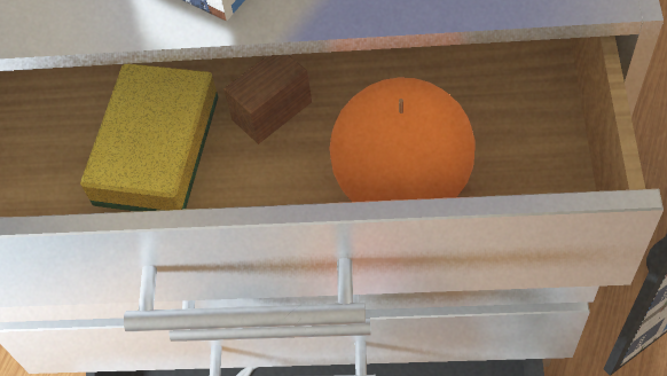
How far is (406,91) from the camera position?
53.7 cm

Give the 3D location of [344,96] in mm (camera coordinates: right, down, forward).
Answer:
(7, -58, 628)

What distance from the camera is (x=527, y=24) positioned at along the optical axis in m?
0.524

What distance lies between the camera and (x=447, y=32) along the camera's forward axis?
1.723 ft

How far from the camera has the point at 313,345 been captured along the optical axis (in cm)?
71.5

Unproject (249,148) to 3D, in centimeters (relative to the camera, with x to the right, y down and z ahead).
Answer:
(-5.2, -2.5, 61.3)

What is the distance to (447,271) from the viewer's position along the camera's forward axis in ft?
1.750

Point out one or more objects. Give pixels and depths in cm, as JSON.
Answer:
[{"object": "sponge", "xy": [150, 139], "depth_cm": 59.0}, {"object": "block", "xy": [268, 95], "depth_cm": 58.8}]

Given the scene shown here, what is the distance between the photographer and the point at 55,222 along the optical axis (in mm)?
497

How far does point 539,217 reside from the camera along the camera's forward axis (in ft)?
1.584

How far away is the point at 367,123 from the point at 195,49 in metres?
0.102

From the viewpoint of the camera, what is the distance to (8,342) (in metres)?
0.705
